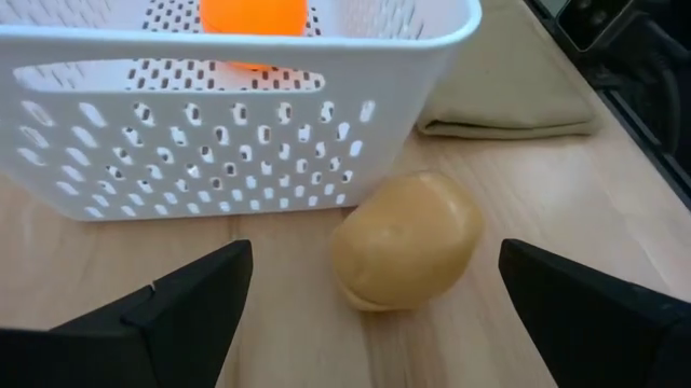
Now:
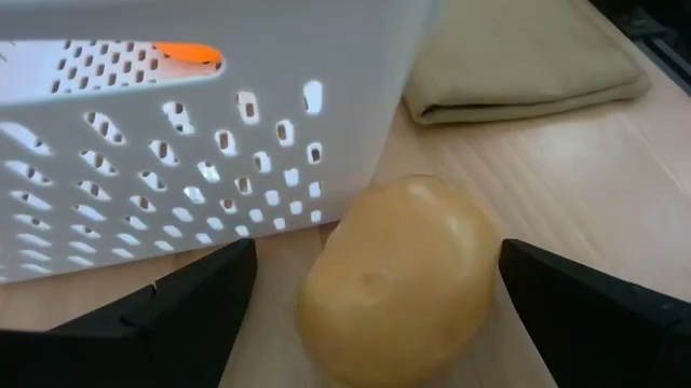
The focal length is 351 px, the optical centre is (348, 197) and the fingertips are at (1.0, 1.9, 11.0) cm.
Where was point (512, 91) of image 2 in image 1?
[496, 117]
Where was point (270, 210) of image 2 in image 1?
[310, 189]
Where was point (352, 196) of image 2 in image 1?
[370, 185]
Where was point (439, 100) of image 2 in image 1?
[440, 117]
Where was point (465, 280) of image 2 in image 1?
[458, 244]
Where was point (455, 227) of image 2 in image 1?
[454, 210]
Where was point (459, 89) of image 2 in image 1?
[456, 110]
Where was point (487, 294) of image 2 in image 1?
[467, 258]
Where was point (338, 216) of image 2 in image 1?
[356, 201]
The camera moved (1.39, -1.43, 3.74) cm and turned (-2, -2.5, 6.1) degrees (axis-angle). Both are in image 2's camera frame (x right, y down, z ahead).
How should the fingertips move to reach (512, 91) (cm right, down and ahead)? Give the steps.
In image 1: (496, 117)
Lens distortion: small
Without the rotation = (496, 117) rotated by (2, 2.5, -6.1) degrees = (506, 86)
Shift in x = 506 - 512 = -6 px, too small to triangulate
Estimated depth: about 15.2 cm
Right of the camera = (x - centre x) * depth / focal length = (512 - 348) * 15.2 / 351 = 7.1 cm
Down from the camera = (y - centre y) * depth / focal length = (91 - 197) * 15.2 / 351 = -4.6 cm
Offset = (right, down, depth) - fingertips = (7.1, -4.6, 15.2) - (1.0, 1.9, 11.0) = (6.1, -6.5, 4.2) cm
Between the fingers? no
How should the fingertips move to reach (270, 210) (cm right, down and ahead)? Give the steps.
In image 1: (310, 189)
Lens distortion: small
Without the rotation = (310, 189) rotated by (2, 2.5, -6.1) degrees = (324, 180)
Shift in x = 324 - 270 = 54 px
Pixels from centre = 324 - 348 = -24 px
Depth = (focal length * move right - pixels from centre * move ahead) / shift = (351 * 1.39 - (-24) * 3.74) / 54 = (487.89 - (-89.76)) / 54 = 577.65 / 54 = 10.7 cm
Right of the camera = (x - centre x) * depth / focal length = (270 - 348) * 10.7 / 351 = -2.4 cm
Down from the camera = (y - centre y) * depth / focal length = (210 - 197) * 10.7 / 351 = 0.4 cm
Offset = (right, down, depth) - fingertips = (-2.4, 0.4, 10.7) - (1.0, 1.9, 11.0) = (-3.4, -1.5, -0.3) cm
Between the fingers? maybe
